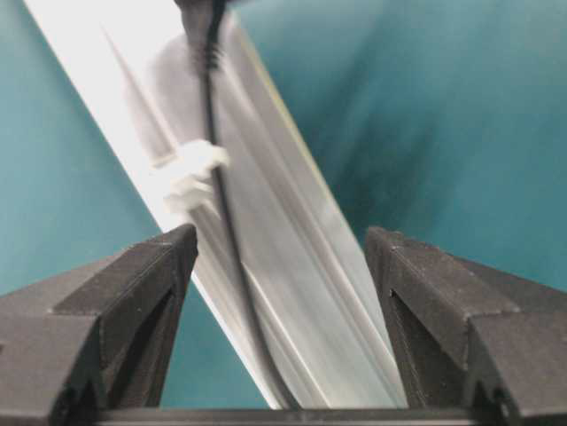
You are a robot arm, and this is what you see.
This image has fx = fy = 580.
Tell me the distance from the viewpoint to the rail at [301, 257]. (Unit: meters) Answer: 0.219m.
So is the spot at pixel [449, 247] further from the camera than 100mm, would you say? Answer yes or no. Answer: yes
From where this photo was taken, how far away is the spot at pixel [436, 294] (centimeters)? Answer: Depth: 10.5cm.
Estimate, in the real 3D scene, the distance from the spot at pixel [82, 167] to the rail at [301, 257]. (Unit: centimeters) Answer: Just about 9.3cm.
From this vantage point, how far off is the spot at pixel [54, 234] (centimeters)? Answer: The spot at pixel [54, 234] sits about 22.7cm away.
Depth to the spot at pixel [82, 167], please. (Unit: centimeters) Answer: 22.7cm, roughly.
